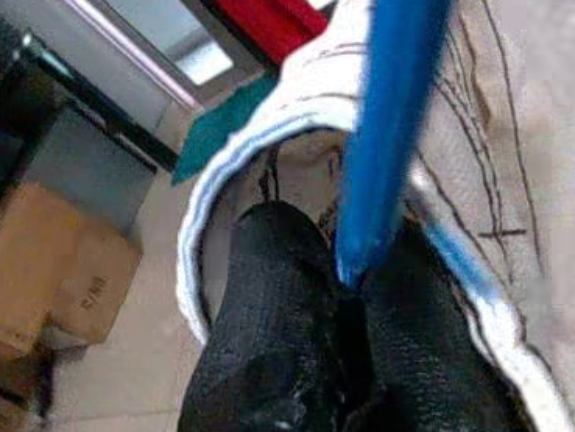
[request] What is the depth value of the spot at pixel column 220, row 270?
[reply] 3.6 inches
[request] Could you estimate how far the spot at pixel column 239, row 17 is from the camera?
[reply] 35.7 inches
[request] distance from camera to the spot at pixel column 482, row 269?
[reply] 3.0 inches
